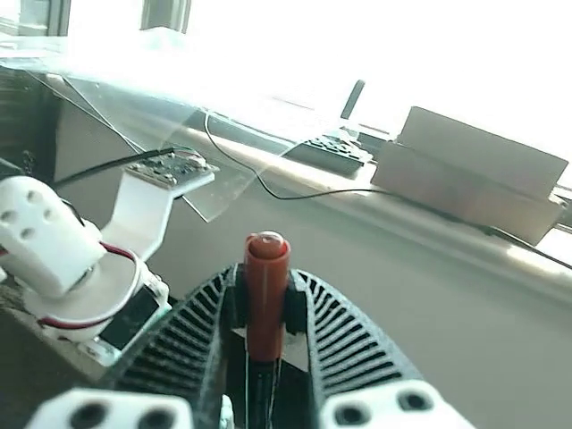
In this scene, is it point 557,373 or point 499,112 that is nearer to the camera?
point 557,373

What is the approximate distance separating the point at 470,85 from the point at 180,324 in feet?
2.375

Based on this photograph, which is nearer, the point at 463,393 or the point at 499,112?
the point at 463,393

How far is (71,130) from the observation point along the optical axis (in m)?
0.667

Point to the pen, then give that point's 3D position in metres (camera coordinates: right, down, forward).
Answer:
(266, 259), at (-0.009, 0.013, 0.119)

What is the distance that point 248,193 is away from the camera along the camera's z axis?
54.3cm

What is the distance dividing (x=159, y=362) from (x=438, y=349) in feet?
1.560

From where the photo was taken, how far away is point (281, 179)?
520mm

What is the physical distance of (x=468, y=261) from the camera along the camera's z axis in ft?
1.533

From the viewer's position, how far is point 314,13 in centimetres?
76.5

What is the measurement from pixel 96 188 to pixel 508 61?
708 mm

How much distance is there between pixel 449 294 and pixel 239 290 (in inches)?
16.48

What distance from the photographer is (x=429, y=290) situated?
48.7cm

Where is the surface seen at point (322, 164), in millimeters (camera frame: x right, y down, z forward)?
(36, -68, 551)

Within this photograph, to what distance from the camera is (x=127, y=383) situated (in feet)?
0.265

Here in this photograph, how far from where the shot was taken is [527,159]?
0.447 metres

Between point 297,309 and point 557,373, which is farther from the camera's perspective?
point 557,373

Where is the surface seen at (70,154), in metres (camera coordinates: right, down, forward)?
(-0.379, -0.102, 0.680)
